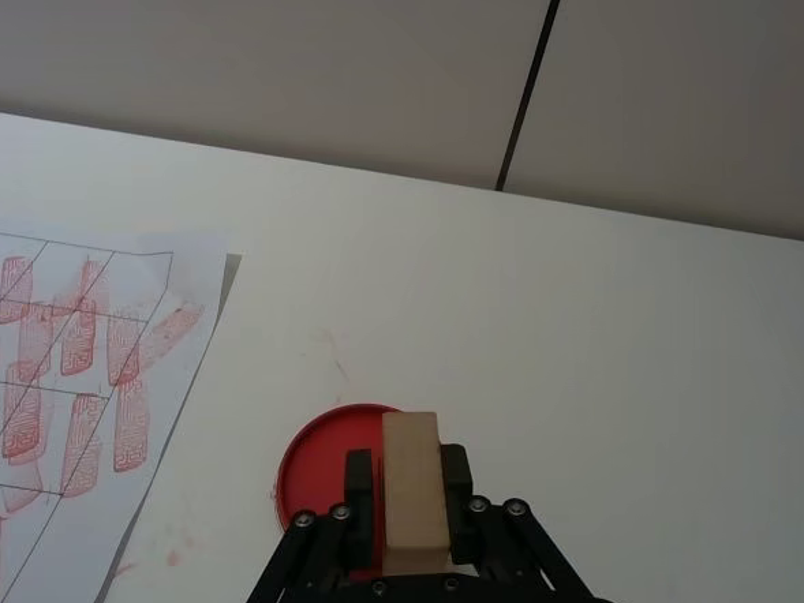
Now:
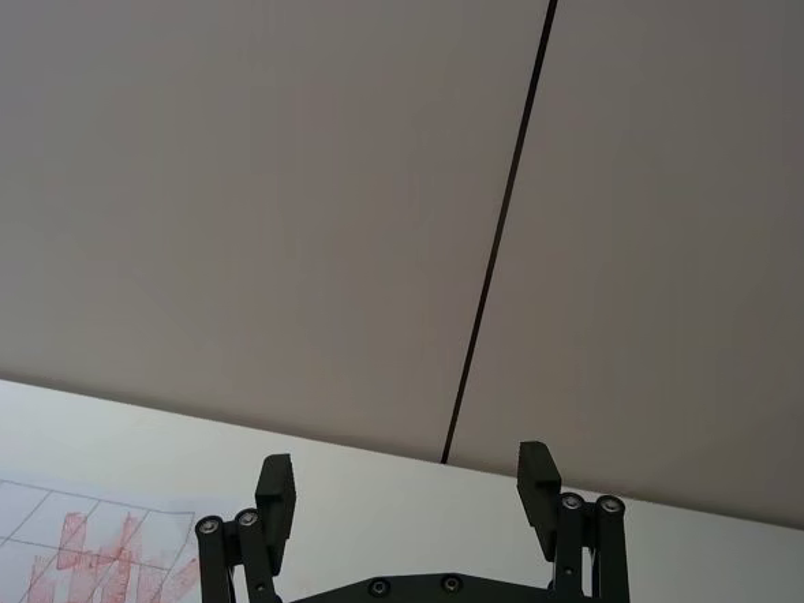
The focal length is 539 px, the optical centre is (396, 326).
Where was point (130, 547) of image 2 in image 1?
[93, 296]
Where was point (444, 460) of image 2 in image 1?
[499, 187]
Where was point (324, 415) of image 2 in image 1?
[339, 130]
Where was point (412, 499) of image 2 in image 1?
[463, 233]
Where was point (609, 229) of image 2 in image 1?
out of view
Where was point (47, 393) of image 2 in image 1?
out of view
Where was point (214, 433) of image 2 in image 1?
[194, 157]
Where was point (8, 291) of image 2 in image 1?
out of view
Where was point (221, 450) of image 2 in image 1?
[204, 178]
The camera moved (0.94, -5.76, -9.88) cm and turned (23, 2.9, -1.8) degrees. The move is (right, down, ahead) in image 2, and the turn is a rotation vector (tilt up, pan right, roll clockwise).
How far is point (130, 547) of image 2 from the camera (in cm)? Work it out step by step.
Same point in image 1: (93, 296)
Lens distortion: small
With the camera's turn undone = (93, 296) rotated by (-23, -2.9, 1.8) degrees = (34, 512)
Shift in x = 34 - 130 = -96 px
Pixels from centre = 34 - 396 = -362 px
Depth = (focal length * move right - pixels from centre * move ahead) / shift = (539 * 0.94 - (-362) * (-9.88)) / (-96) = (506.66 - 3576.56) / (-96) = -3069.9 / (-96) = 32.0 cm
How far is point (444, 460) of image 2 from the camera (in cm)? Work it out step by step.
Same point in image 1: (499, 187)
Lens distortion: small
With the camera's turn undone = (499, 187) rotated by (-23, -2.9, 1.8) degrees = (470, 410)
Shift in y = 410 - 460 = -50 px
Pixels from centre = 410 - 326 = 84 px
Depth = (focal length * move down - pixels from centre * move ahead) / shift = (539 * (-5.76) - 84 * (-9.88)) / (-50) = (-3104.64 - (-829.92)) / (-50) = -2274.72 / (-50) = 45.5 cm
